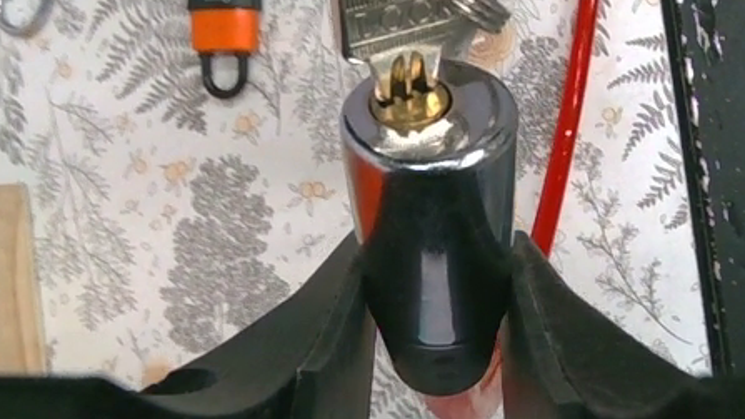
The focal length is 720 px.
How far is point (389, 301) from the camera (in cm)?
11.4
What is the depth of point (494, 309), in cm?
11.7
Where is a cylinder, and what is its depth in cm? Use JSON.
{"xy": [430, 176], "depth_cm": 9.3}
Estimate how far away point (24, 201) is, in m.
0.49
